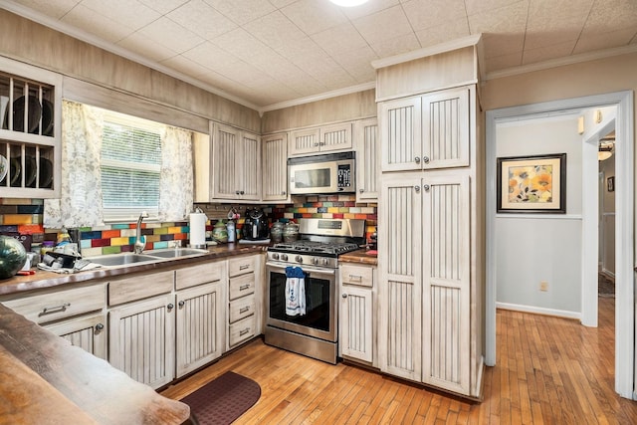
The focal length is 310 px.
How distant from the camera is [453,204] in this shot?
2158mm

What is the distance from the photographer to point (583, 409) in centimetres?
203

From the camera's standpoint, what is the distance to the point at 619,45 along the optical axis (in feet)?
7.04

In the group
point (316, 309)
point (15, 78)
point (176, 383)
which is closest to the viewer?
point (15, 78)

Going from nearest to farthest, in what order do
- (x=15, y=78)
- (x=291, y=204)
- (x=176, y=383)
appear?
(x=15, y=78) → (x=176, y=383) → (x=291, y=204)

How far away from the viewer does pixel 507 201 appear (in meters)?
4.04

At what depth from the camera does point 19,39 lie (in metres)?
1.77

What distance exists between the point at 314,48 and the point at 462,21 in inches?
37.9

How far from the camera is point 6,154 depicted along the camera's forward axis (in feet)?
5.83

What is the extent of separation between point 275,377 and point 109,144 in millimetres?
2225

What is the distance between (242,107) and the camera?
10.8ft

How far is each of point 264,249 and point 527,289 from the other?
3285mm

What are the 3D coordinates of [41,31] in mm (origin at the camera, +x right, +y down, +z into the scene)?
(-1644, -1074, 1855)

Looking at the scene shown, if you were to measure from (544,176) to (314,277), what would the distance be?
3172 millimetres

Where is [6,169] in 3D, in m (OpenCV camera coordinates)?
(-1.73, -0.24, 1.74)

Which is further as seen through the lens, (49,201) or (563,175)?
(563,175)

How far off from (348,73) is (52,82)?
2042 millimetres

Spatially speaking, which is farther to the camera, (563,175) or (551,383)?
(563,175)

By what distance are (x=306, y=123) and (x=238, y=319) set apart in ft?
6.60

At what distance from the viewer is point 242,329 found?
2.86 m

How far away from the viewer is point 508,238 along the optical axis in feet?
13.1

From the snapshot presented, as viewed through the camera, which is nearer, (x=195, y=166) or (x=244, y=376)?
(x=244, y=376)

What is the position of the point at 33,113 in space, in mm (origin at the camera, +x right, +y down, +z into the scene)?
(-1722, -595, 1890)
